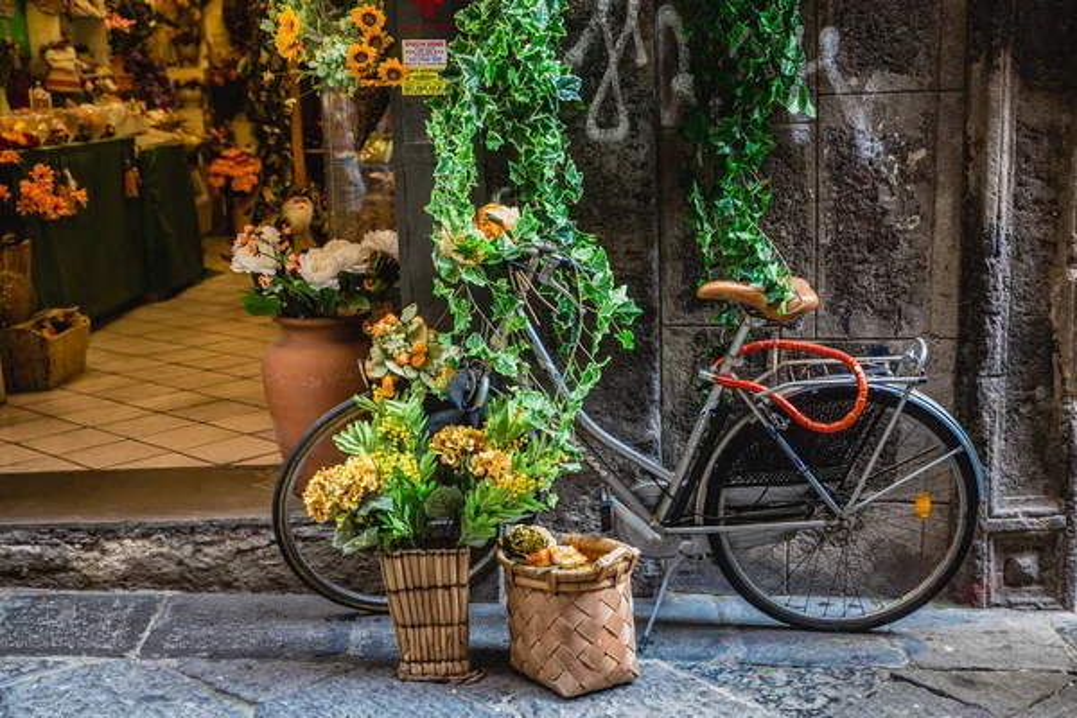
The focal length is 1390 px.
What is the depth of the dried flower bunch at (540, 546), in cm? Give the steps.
Endpoints: (502, 533), (588, 565)
Real span ≈ 30.2 cm
Span in pixels = √((588 − 502)² + (565 − 533)²) = 92 px
Depth = focal length × real span / span in pixels = 1390 × 30.2 / 92 = 456.3 cm
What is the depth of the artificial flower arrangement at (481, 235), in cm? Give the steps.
Endpoints: (438, 252), (519, 213)
Real span ≈ 29.0 cm
Span in pixels = √((519 − 438)² + (252 − 213)²) = 90 px
Depth = focal length × real span / span in pixels = 1390 × 29.0 / 90 = 447.9 cm
